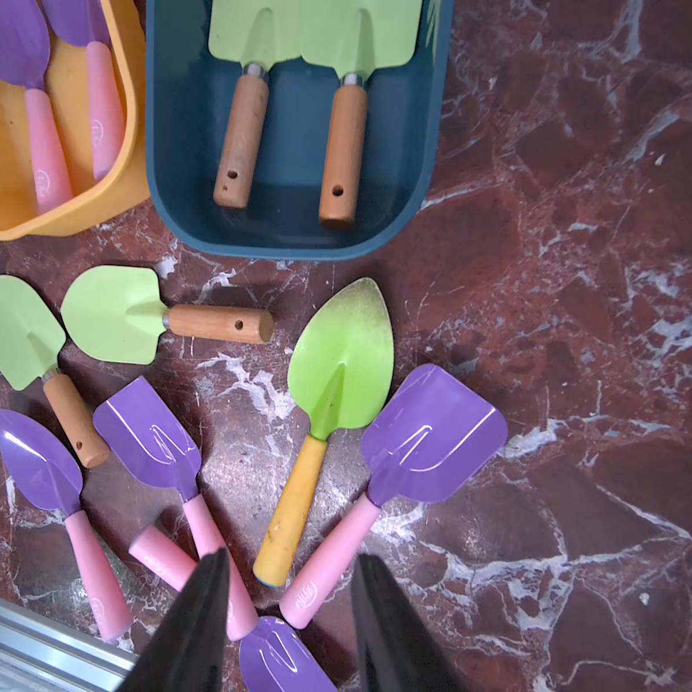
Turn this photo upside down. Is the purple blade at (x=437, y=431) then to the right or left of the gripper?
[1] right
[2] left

2

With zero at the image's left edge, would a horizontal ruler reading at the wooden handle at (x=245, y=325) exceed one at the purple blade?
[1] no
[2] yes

1

